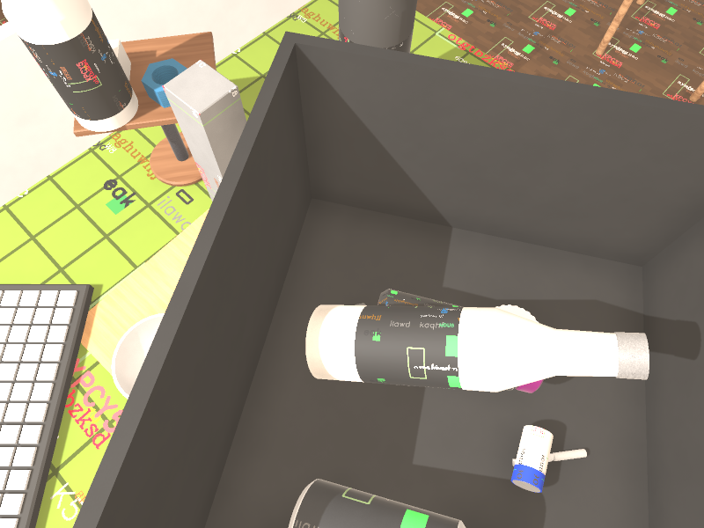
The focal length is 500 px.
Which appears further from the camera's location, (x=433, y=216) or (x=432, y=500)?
(x=433, y=216)

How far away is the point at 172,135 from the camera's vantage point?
557mm

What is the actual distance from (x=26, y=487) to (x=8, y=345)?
13.7 cm

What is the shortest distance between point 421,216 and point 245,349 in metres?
0.250

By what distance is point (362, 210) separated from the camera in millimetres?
575

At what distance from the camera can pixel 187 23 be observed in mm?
657

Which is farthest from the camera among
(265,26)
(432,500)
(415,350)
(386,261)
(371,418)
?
(265,26)

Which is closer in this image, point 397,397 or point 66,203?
point 397,397

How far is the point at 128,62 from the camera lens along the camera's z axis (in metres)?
0.490

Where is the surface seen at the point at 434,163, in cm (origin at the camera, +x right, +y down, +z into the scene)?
(7.9, -9.7, 47.5)

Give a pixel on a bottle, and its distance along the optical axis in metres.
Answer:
(461,348), 0.336 metres

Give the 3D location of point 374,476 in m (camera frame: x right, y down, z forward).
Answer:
(0.020, 0.193, 0.450)

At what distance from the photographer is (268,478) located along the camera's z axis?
448 millimetres

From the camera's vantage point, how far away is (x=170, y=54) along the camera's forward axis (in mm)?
506

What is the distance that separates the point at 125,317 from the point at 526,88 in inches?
17.23

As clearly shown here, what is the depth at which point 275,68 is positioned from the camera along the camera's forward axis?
1.228 feet

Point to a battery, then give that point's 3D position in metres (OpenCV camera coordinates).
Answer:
(532, 458), at (0.156, 0.169, 0.429)

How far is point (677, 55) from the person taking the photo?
75.94 inches

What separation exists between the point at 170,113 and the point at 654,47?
2127mm
